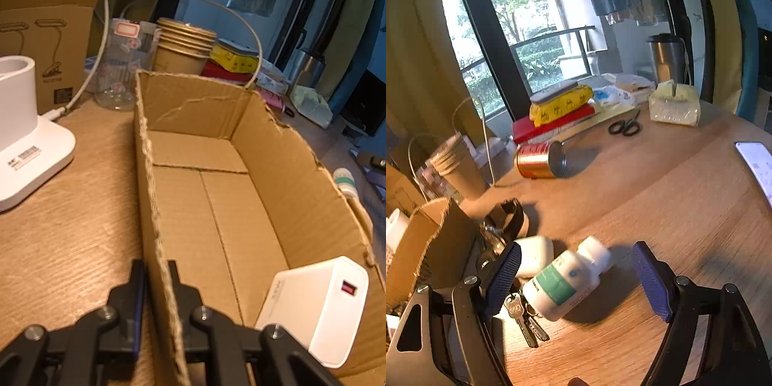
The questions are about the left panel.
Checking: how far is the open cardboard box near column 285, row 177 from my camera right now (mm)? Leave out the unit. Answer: 184
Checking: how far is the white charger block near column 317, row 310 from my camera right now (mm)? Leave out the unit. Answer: 79
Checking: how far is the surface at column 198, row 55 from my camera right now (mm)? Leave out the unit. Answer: 237
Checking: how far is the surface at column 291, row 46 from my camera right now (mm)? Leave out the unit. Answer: 951
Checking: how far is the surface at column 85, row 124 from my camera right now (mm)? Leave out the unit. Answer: 206
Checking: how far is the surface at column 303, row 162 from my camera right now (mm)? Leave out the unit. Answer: 169
